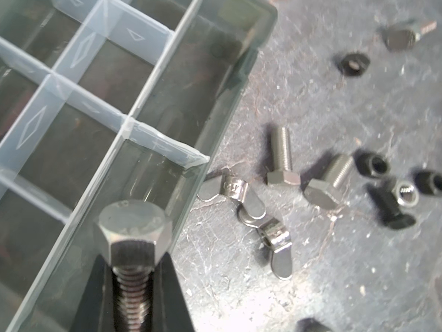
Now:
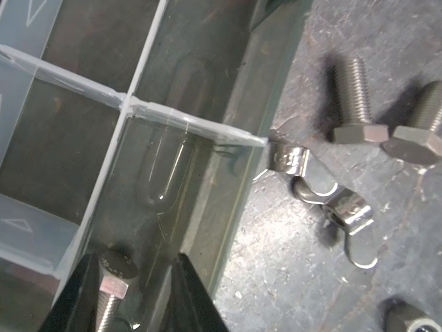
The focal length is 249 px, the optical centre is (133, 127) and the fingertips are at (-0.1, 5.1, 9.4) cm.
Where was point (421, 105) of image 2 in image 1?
[329, 167]
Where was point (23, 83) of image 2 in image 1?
[58, 104]
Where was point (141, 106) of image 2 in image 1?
[136, 124]
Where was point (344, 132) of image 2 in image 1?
[273, 175]
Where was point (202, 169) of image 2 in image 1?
[172, 187]
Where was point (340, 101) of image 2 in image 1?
[274, 156]
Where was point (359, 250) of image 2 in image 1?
[280, 265]
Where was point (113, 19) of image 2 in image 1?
[125, 74]
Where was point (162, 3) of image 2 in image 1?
[157, 68]
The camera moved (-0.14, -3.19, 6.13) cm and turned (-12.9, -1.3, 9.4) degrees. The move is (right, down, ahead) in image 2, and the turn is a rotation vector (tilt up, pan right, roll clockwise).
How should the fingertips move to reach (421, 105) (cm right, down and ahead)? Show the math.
Same point in image 1: (329, 167)
Lens distortion: small
With the camera's turn undone = (329, 167) rotated by (12.9, 1.3, -9.4) degrees = (338, 77)
Parallax in x = 338 − 421 = -83 px
Pixels from centre = 338 − 133 = 205 px
Depth = (focal length × move right − pixels from centre × move ahead) ÷ parallax = (249 × (-0.14) − 205 × 6.13) ÷ (-83) = (-34.86 − 1256.65) ÷ (-83) = -1291.51 ÷ (-83) = 15.6 cm
Right of the camera = (x − centre x) × depth ÷ focal length = (421 − 133) × 15.6 ÷ 249 = 18.0 cm
Down from the camera = (y − centre y) × depth ÷ focal length = (105 − 127) × 15.6 ÷ 249 = -1.4 cm
From the fingertips = (right, down, depth) − fingertips = (18.0, -1.4, 15.6) − (-0.1, 5.1, 9.4) = (18.1, -6.5, 6.2) cm
Between the fingers? no
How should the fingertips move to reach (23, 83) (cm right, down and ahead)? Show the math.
Same point in image 1: (58, 104)
Lens distortion: small
With the camera's turn undone = (58, 104) rotated by (12.9, 1.3, -9.4) degrees = (54, 59)
Parallax in x = 54 − 23 = 31 px
Pixels from centre = 54 − 133 = -79 px
Depth = (focal length × move right − pixels from centre × move ahead) ÷ parallax = (249 × (-0.14) − (-79) × 6.13) ÷ 31 = (-34.86 − (-484.27)) ÷ 31 = 449.41 ÷ 31 = 14.5 cm
Right of the camera ≈ -6.4 cm
Down from the camera ≈ -2.4 cm
From the fingertips = (right, down, depth) − fingertips = (-6.4, -2.4, 14.5) − (-0.1, 5.1, 9.4) = (-6.3, -7.5, 5.1) cm
Between the fingers? no
